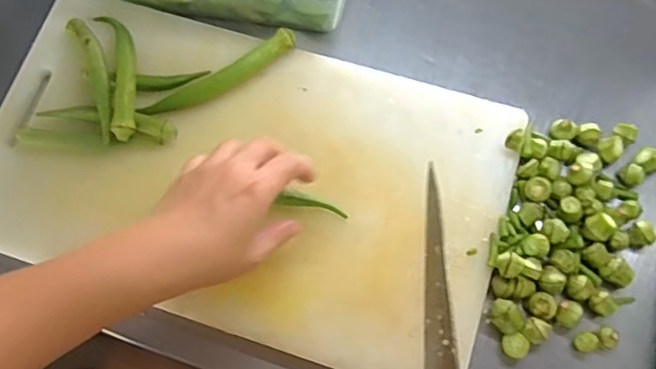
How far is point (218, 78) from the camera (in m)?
0.481
